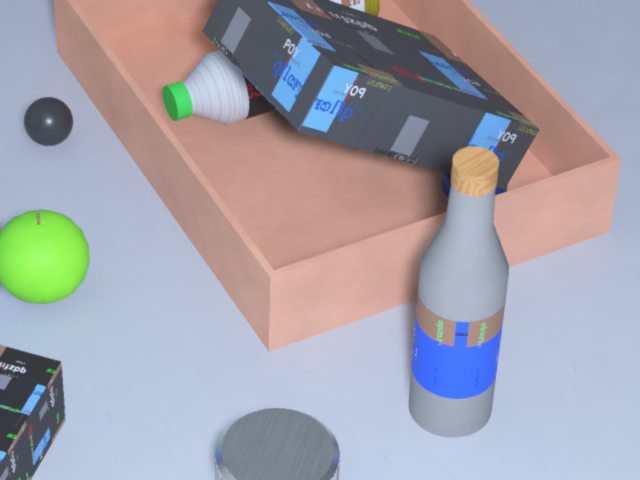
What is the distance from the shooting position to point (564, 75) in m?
1.825

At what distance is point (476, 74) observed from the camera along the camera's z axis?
5.623 ft

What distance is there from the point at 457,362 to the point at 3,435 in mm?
311

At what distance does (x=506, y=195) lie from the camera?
1.593 meters

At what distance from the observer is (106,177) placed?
170.9 centimetres

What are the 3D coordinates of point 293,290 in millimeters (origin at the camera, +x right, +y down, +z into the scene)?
(-19, 36, 1540)

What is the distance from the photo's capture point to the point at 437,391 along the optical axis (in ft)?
4.872

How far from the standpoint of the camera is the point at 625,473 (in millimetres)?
1493

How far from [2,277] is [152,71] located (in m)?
0.305

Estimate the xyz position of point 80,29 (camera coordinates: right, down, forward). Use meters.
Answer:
(-0.196, -0.172, 1.748)

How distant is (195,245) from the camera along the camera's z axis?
1648 mm

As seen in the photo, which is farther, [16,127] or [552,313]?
[16,127]

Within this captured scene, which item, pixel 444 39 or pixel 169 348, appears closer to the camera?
pixel 169 348

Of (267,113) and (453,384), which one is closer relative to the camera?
(453,384)

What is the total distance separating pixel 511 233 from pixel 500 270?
199mm

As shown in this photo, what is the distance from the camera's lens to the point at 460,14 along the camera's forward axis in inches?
70.20

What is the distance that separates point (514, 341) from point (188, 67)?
0.407 m
